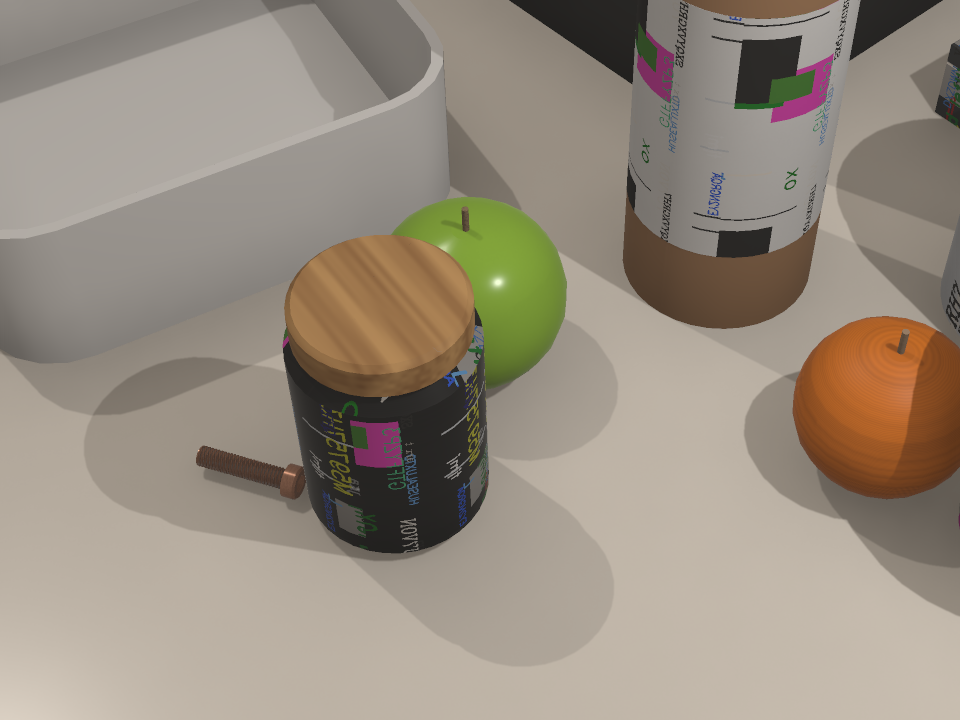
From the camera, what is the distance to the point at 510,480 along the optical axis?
589 mm

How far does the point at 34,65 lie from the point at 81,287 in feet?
0.615

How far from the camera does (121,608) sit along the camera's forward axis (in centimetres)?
55.7

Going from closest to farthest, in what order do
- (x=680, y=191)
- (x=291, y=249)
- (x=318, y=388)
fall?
1. (x=318, y=388)
2. (x=680, y=191)
3. (x=291, y=249)

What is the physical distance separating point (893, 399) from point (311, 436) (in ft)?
0.635

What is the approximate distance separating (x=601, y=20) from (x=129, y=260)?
24.8 centimetres

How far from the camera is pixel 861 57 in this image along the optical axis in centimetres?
74.0

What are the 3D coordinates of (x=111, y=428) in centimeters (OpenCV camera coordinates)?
(-13.9, 2.6, 60.9)

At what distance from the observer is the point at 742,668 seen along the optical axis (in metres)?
0.536

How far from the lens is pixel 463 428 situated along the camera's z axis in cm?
52.9

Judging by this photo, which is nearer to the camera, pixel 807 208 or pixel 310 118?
pixel 807 208

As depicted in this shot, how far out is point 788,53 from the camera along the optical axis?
0.532m

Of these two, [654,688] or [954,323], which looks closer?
[654,688]

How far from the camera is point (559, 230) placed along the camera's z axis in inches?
26.46

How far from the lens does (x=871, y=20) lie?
2.396 ft

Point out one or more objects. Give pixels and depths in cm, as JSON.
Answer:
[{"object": "jar", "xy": [388, 392], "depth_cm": 50.0}]

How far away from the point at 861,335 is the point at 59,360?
30.5 centimetres

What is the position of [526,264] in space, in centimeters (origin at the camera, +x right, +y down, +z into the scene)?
(1.7, -3.4, 57.6)
